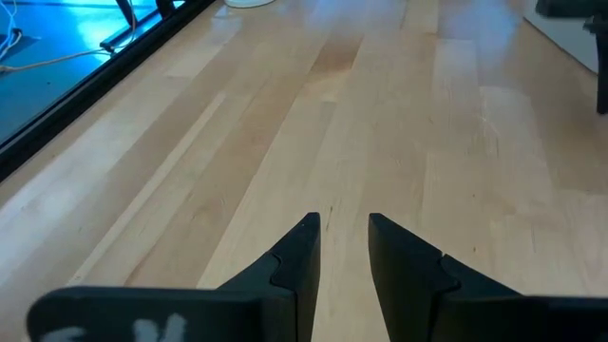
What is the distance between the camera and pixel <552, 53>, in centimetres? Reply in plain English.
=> In camera coordinates, pixel <552, 53> has a depth of 35.3 cm.
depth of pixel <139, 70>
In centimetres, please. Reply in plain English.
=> The camera is separated from pixel <139, 70> by 41.0 cm.
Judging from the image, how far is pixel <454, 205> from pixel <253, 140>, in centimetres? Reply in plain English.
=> The segment joining pixel <454, 205> and pixel <253, 140> has a length of 18.6 cm.
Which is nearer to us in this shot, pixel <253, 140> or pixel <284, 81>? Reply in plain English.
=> Of pixel <253, 140> and pixel <284, 81>, nearest the camera position is pixel <253, 140>.
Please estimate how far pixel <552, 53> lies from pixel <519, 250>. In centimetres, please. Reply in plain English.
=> A straight line from pixel <552, 53> to pixel <519, 250> would be 28.3 cm long.
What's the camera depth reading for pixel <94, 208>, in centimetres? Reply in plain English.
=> Pixel <94, 208> is at a depth of 25.8 cm.
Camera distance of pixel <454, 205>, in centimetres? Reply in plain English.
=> In camera coordinates, pixel <454, 205> has a depth of 23.0 cm.
